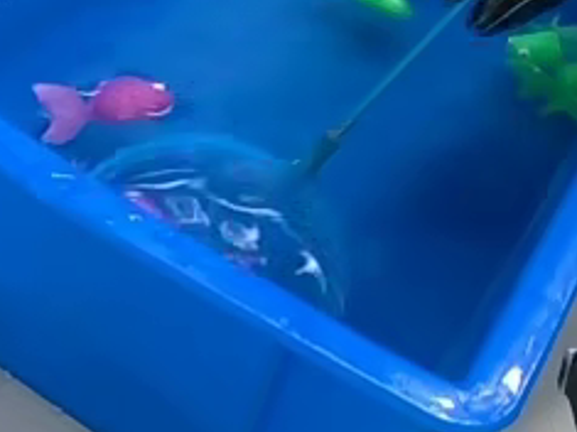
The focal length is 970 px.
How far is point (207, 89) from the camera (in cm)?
30.2
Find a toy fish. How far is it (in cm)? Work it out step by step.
Position in the image: (121, 101)
Endpoints: (47, 114), (172, 103)
Span in pixels = √((172 - 47)² + (114 - 103)²) = 125 px
Real span ≈ 3.7 cm
Depth = focal length × real span / span in pixels = 970 × 3.7 / 125 = 28.7 cm
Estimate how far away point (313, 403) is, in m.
0.174
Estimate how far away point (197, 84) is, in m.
0.303
